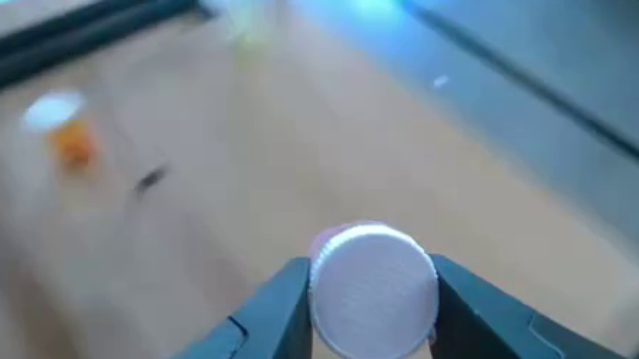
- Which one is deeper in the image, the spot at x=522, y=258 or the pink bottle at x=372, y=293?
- the spot at x=522, y=258
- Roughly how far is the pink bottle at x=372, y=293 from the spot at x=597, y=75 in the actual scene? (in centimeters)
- 226.1 centimeters
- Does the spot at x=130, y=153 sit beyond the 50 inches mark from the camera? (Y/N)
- N
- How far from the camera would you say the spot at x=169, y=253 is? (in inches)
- 17.7 inches
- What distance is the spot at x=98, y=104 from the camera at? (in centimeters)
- 56.8 centimeters
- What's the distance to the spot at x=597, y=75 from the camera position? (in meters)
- 1.970 meters
